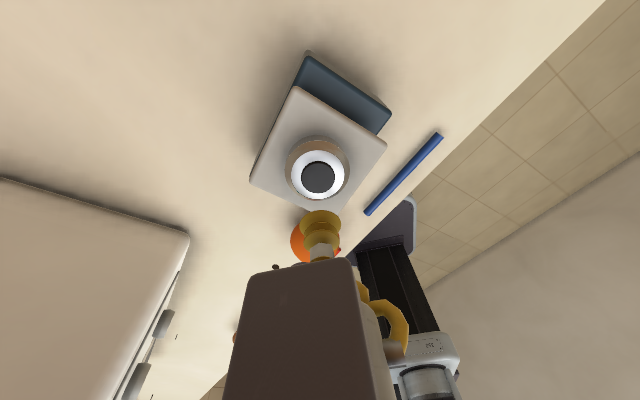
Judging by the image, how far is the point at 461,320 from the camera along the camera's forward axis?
1859 mm

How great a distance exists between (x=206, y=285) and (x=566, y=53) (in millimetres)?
1675

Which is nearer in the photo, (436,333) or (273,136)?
(273,136)

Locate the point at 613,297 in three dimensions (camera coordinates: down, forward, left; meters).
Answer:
(0.537, 1.243, -1.616)

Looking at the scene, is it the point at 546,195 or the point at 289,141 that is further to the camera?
the point at 546,195

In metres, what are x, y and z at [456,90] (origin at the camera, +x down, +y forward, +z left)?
(-0.116, 0.240, -0.145)

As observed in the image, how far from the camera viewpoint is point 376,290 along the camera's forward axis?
3.937 feet

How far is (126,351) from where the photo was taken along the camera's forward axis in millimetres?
224

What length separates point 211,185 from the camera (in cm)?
29.9

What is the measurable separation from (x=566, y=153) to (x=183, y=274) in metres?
2.004

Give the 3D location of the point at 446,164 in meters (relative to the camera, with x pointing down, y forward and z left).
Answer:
(-0.213, 1.355, -0.759)

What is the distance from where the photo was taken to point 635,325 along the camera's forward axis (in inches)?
45.32

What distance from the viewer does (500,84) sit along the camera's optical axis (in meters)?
0.238

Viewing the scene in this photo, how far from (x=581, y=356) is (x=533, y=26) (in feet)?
6.379

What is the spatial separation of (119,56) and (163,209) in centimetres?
18.8

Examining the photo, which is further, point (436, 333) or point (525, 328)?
point (525, 328)

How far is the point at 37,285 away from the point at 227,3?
319mm

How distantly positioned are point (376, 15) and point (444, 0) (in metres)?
0.058

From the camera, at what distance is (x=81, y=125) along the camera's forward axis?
24.3 centimetres

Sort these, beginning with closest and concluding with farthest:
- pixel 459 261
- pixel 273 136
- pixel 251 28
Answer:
pixel 273 136, pixel 251 28, pixel 459 261

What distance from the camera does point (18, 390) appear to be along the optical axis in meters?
0.176

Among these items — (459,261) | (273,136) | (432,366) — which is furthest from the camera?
(459,261)

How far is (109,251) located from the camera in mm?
272
